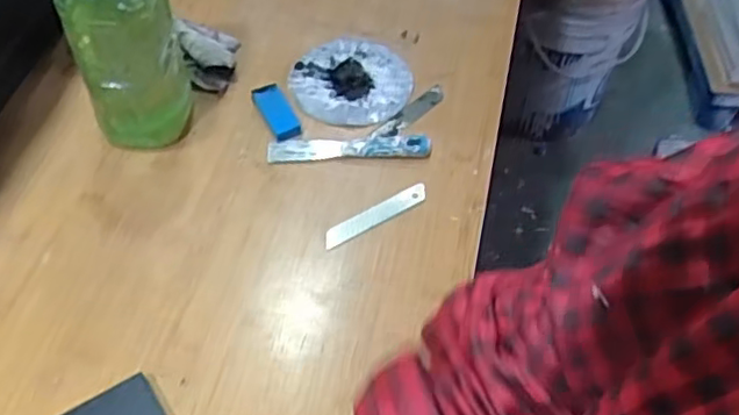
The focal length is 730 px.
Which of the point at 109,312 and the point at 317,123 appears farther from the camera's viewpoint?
the point at 317,123

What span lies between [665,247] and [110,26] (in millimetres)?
421

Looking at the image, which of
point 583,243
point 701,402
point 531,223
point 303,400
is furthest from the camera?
point 531,223

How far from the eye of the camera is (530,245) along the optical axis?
1.56 metres

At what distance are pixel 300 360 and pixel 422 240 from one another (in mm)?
139

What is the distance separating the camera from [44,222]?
0.58 m

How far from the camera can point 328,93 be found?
2.240ft

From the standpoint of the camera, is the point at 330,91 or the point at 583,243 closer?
the point at 583,243

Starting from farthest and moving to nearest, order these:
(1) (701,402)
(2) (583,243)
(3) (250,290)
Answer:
1. (3) (250,290)
2. (2) (583,243)
3. (1) (701,402)

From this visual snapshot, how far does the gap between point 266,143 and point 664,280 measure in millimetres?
427

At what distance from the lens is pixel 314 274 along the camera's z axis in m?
0.57

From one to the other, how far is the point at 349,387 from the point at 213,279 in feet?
0.44

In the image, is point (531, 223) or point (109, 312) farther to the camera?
point (531, 223)

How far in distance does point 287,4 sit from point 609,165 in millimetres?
512

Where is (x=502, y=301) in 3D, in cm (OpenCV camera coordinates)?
(6.8, 4.8, 37.4)

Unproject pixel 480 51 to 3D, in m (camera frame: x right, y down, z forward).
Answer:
(0.111, -0.155, 0.728)

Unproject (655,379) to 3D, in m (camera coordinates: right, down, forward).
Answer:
(0.102, 0.061, 0.259)

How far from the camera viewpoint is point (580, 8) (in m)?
1.44

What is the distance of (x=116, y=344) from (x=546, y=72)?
1247 millimetres

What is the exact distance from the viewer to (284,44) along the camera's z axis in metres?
0.73

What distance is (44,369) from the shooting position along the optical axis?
1.661ft

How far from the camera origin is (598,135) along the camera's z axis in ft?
5.91

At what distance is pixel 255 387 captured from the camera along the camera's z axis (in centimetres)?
50.6
